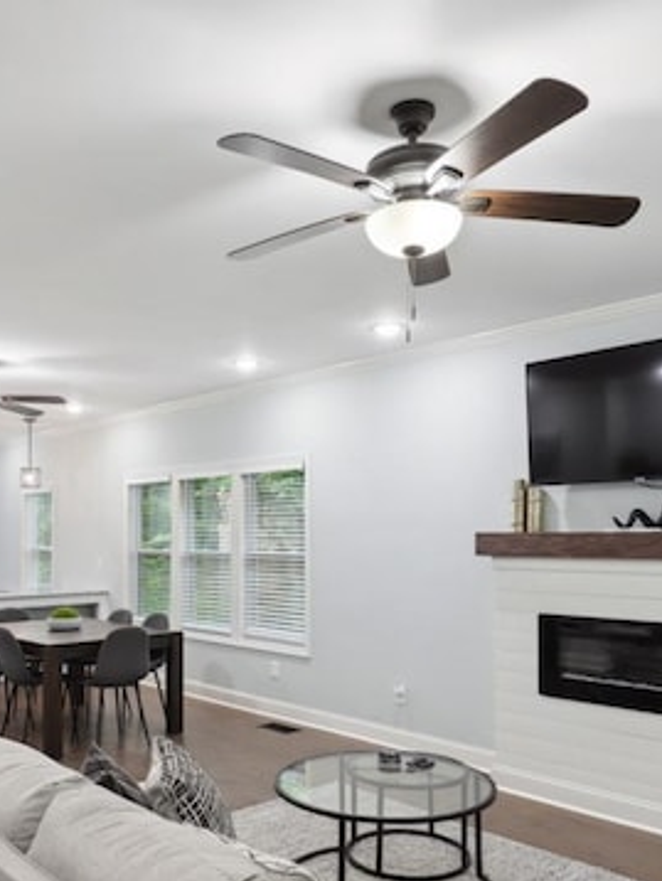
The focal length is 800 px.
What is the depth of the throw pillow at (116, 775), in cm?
204.5
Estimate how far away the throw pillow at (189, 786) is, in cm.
215.2
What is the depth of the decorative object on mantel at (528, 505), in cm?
457.4
